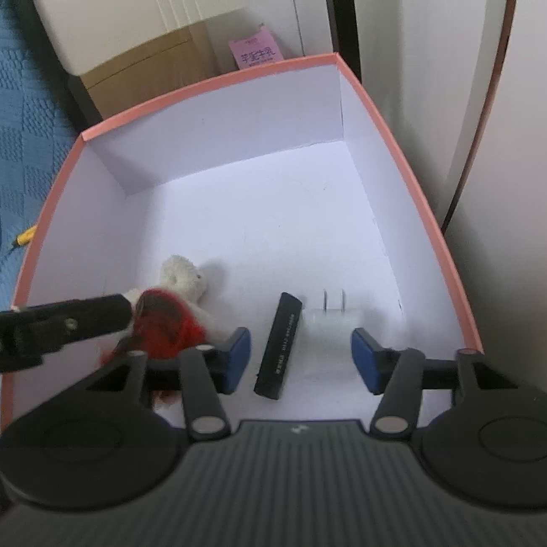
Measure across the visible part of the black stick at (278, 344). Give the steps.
Real size ≈ 8.3 cm
Edge pixels: (265, 398), (291, 294)
Size in pixels = √((291 − 265)² + (398 − 294)²) = 107 px
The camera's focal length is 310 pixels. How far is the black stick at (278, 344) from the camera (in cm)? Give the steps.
Distance = focal length × real size / size in pixels = 310 × 8.3 / 107 = 24.0 cm
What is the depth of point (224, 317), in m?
0.260
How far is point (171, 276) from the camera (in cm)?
24.7
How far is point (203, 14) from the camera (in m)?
0.211
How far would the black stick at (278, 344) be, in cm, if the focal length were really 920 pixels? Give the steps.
Distance = focal length × real size / size in pixels = 920 × 8.3 / 107 = 71.4 cm
